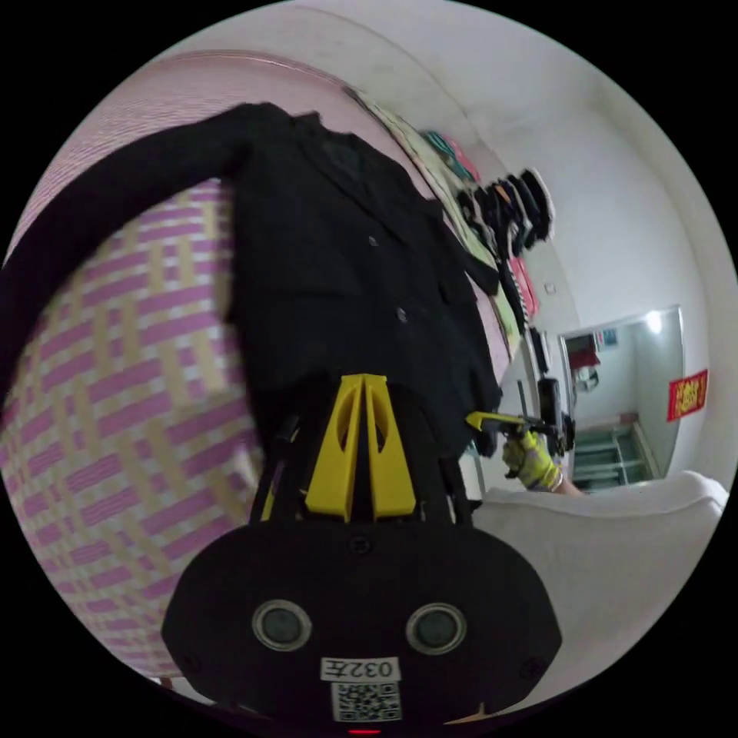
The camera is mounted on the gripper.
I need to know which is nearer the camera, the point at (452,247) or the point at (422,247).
point at (422,247)
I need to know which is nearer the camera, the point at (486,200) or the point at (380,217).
point at (380,217)
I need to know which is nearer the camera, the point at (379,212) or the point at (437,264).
point at (379,212)
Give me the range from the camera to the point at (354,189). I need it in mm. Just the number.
283
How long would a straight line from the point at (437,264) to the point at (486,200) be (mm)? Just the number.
711
